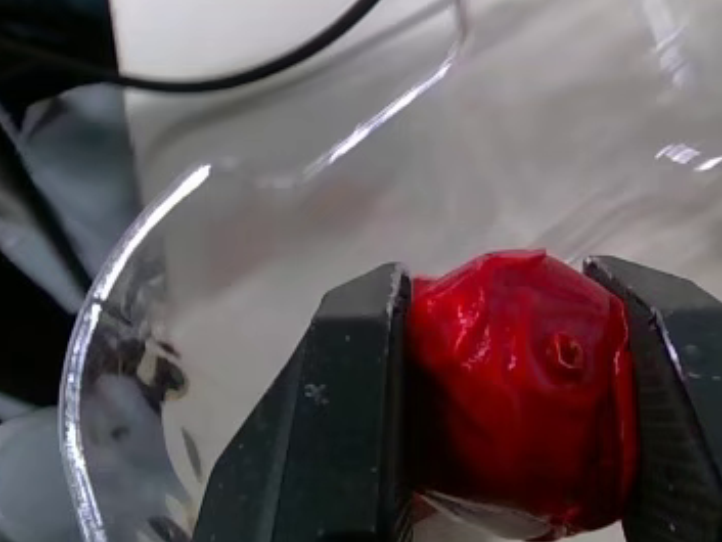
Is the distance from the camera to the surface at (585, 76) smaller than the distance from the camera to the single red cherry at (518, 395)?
No
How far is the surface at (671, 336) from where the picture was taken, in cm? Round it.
7 centimeters
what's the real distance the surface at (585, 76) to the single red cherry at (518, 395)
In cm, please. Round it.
18 centimeters
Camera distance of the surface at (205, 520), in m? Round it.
0.06 meters
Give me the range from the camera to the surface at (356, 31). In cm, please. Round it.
28 centimeters
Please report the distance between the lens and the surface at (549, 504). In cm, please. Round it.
7 centimeters
